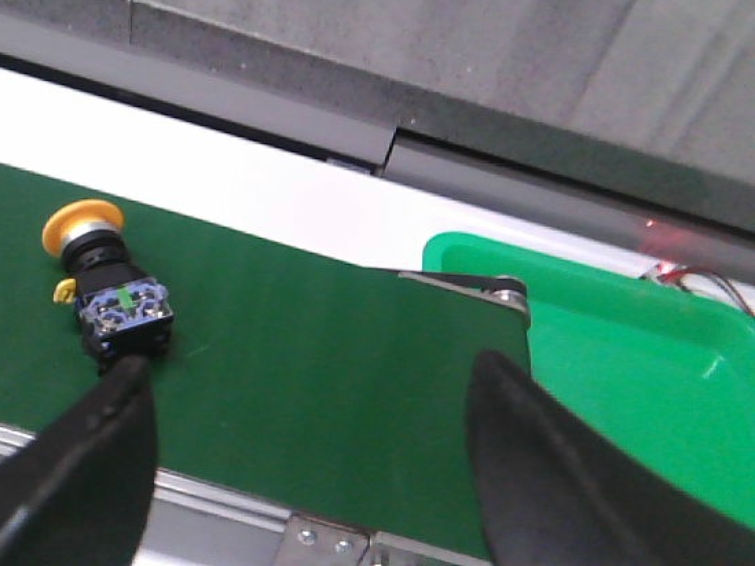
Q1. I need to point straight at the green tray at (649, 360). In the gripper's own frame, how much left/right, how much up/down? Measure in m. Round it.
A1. right by 0.23 m and down by 0.19 m

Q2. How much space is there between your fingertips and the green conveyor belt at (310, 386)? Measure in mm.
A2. 206 mm

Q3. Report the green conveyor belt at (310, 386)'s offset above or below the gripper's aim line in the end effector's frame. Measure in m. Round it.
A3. down by 0.11 m

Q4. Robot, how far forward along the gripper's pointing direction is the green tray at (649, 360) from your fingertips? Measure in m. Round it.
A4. 0.32 m

